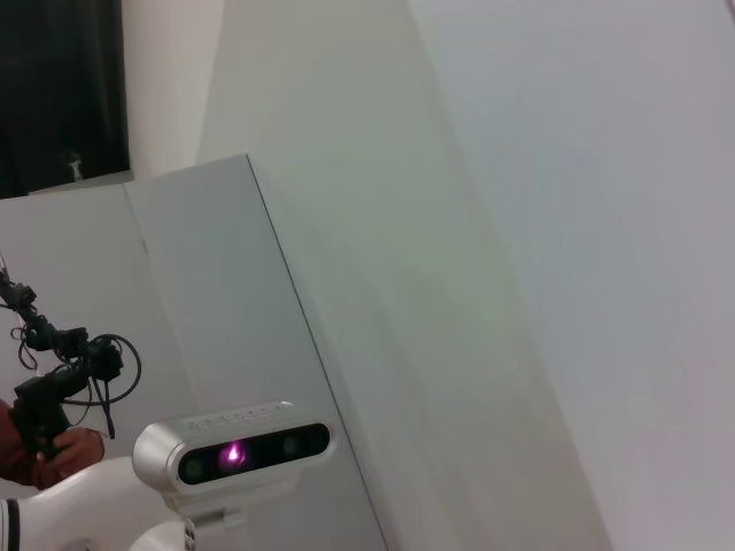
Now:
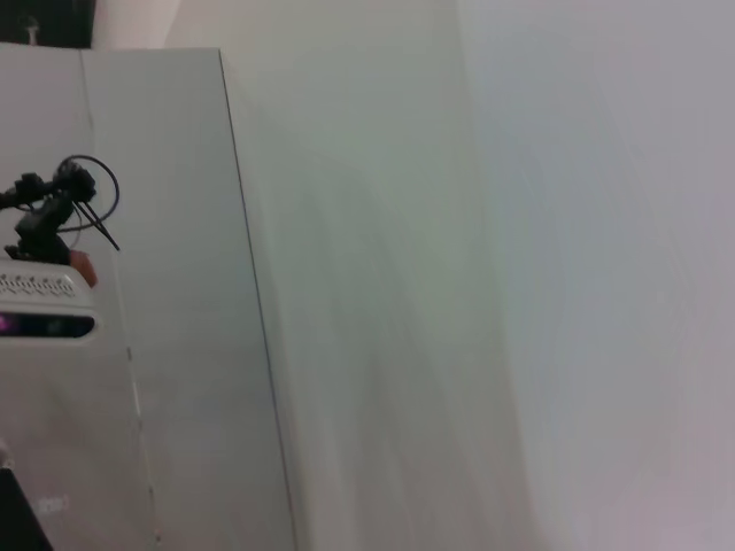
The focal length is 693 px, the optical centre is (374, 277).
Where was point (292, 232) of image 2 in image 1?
[341, 310]
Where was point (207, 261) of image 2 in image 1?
[269, 350]
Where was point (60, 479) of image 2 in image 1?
out of view
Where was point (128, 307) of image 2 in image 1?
[205, 407]
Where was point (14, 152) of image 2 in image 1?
[82, 287]
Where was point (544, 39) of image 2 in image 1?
[522, 115]
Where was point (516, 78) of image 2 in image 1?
[506, 151]
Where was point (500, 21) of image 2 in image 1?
[481, 104]
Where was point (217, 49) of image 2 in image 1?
[245, 155]
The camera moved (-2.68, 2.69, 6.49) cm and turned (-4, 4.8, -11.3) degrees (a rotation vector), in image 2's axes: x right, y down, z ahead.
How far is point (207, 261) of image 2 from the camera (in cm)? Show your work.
Match in image 1: (269, 350)
Lens distortion: small
With the camera's turn undone = (269, 350) rotated by (4, -4.8, 11.3) degrees = (202, 274)
Shift in y = 274 - 261 = 13 px
Pixels from centre = 274 - 277 = -3 px
Depth = (focal length × move down - pixels from centre × move ahead) / shift = (693 × 2.69 - (-3) × 6.49) / 13 = (1864.17 - (-19.47)) / 13 = 1883.64 / 13 = 144.9 cm
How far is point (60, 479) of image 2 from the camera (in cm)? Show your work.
Match in image 1: out of view, so can't triangulate
Estimated depth ≈ 134.9 cm
